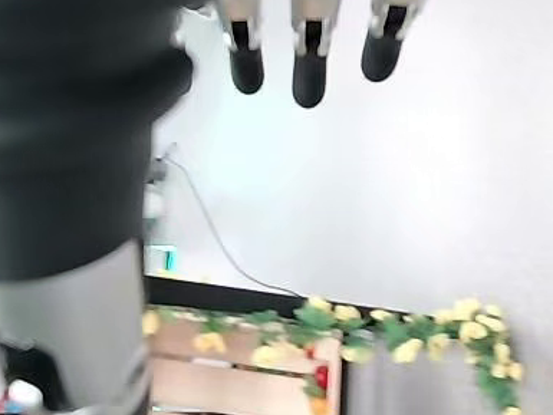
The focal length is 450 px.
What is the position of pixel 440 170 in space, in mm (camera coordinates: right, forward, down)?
(382, 1092, -88)

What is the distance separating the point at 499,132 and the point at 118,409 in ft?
3.42

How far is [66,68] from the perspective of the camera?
0.06 meters

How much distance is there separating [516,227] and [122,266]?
3.112 feet

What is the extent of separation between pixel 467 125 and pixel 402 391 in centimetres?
61.8

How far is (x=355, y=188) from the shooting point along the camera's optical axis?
1315 mm

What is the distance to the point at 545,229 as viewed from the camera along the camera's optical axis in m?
0.86

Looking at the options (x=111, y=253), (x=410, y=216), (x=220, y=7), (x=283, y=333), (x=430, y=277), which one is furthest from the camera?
(x=410, y=216)

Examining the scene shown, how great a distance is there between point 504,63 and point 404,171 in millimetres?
322

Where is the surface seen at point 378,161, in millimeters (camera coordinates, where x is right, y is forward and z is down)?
(279, 1267, -126)

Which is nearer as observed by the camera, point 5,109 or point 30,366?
point 5,109

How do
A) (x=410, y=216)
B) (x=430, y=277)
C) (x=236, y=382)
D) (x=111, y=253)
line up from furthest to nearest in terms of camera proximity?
(x=410, y=216)
(x=430, y=277)
(x=236, y=382)
(x=111, y=253)

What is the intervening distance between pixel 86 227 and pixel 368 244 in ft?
3.82

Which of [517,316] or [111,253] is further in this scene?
[517,316]

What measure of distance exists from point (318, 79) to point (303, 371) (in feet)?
2.11

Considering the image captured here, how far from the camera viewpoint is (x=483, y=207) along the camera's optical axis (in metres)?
0.98

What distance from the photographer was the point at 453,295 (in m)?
0.98

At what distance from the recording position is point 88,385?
0.11 m

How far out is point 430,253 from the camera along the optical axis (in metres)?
1.05

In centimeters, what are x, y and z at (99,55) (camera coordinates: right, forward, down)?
(-2.4, 5.9, -2.0)

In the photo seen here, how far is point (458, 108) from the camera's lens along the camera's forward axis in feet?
3.64

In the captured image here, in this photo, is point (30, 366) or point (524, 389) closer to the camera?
point (30, 366)

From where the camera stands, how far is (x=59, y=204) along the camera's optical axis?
80mm
